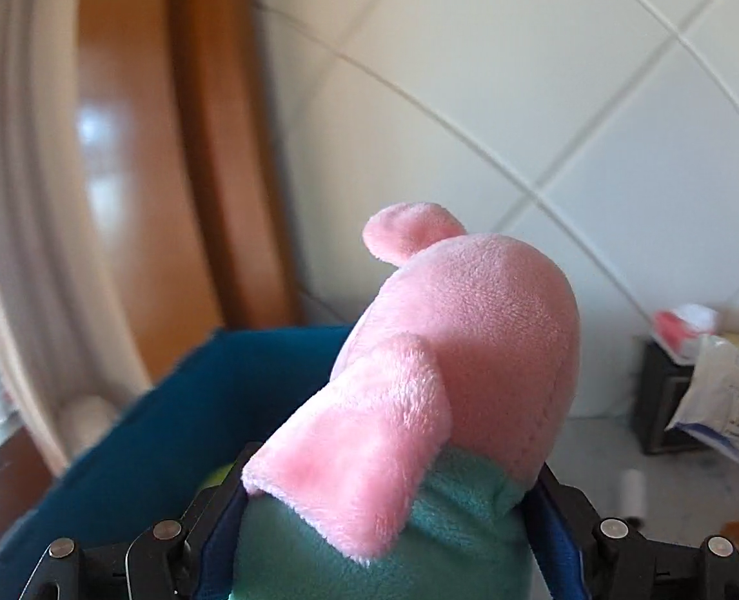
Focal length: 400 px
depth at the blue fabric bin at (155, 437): 17 in
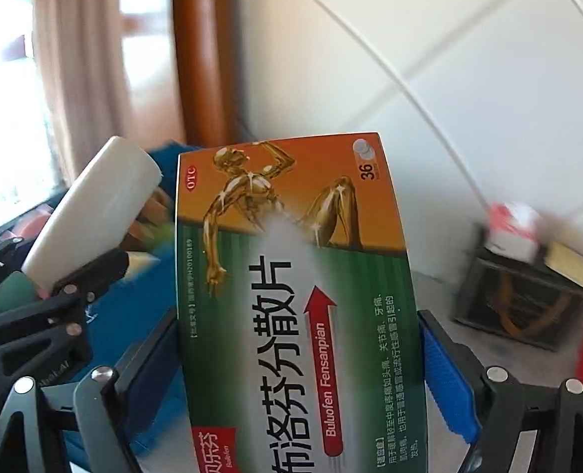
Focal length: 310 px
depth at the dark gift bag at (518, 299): 19 in
